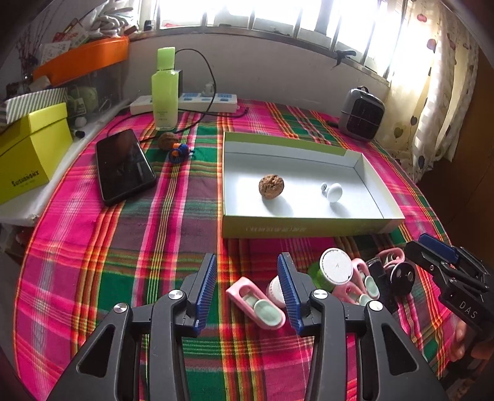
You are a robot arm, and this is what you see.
Comparing the pink clip and the box, the smaller distance from the camera belongs to the pink clip.
The span of the walnut from edge to edge is 1.1 inches.
Seen from the camera, the desk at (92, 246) lies at a depth of 5.8 inches.
